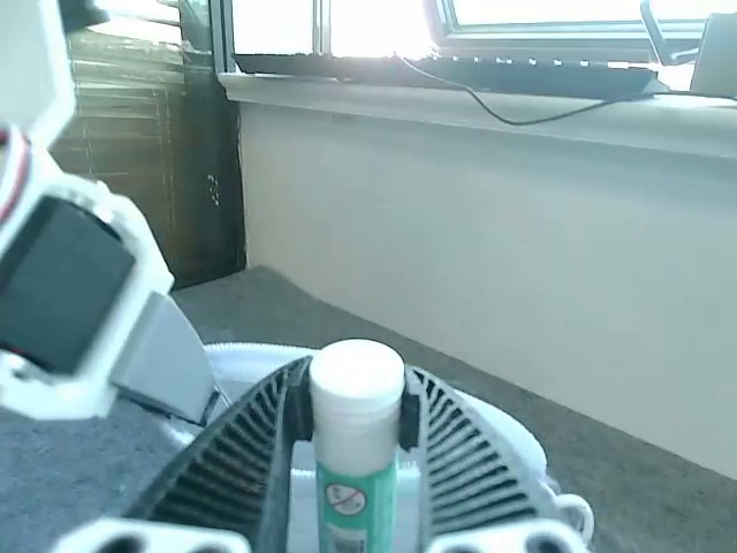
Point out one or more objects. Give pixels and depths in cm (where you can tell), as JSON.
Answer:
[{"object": "cream wall", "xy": [484, 230], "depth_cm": 50.4}, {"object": "dark cable", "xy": [517, 123]}, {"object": "bright window sill", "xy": [461, 107]}]

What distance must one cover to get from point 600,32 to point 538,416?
22.53 inches

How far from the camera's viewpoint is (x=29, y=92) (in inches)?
4.27

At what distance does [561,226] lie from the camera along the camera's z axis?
0.453 m

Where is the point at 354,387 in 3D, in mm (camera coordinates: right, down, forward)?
(-6, 24, 112)

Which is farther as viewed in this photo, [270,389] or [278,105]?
[278,105]

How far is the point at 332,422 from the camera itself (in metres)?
0.114

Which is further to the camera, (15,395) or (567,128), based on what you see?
(567,128)

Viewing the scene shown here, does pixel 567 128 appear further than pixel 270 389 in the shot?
Yes

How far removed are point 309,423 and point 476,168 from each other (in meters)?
0.412

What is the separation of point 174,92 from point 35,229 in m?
0.647

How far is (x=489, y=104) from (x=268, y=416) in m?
0.380

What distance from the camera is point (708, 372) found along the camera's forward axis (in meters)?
0.409

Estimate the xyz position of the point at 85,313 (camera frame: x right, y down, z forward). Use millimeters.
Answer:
(-64, 8, 113)

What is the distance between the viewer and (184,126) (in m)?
0.695

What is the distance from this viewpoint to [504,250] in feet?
1.628

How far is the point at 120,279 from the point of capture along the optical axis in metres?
0.118

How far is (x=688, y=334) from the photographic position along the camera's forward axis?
411mm
